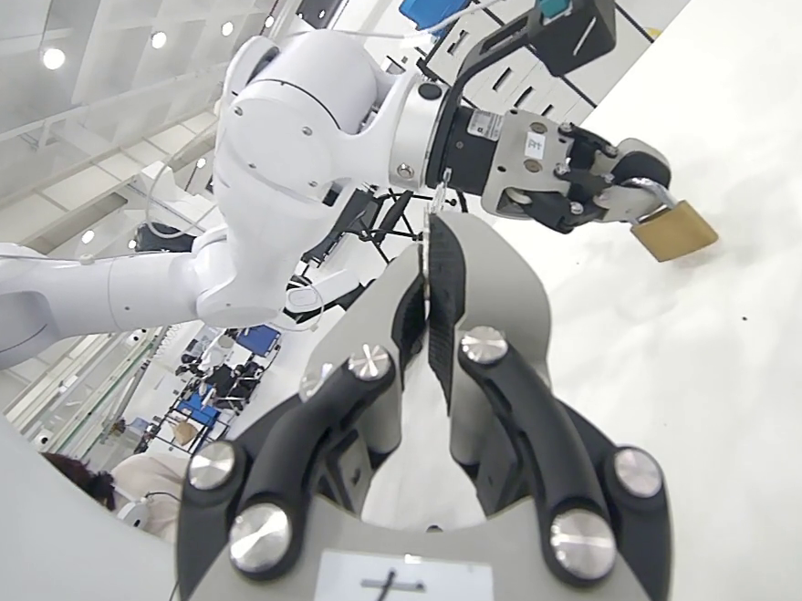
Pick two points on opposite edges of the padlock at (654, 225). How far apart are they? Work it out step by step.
Real size ≈ 3.6 cm
Endpoints: (638, 241), (680, 201)
Size in the image = √((680 - 638)² + (241 - 201)²) = 58 px
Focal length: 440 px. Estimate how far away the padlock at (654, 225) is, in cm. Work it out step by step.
Depth = focal length × real size / size in the image = 440 × 3.6 / 58 = 27.3 cm
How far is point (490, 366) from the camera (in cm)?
7.8
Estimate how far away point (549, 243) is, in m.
0.47
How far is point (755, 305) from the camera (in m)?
0.23
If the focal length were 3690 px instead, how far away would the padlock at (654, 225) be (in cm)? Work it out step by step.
Depth = focal length × real size / size in the image = 3690 × 3.6 / 58 = 229.0 cm
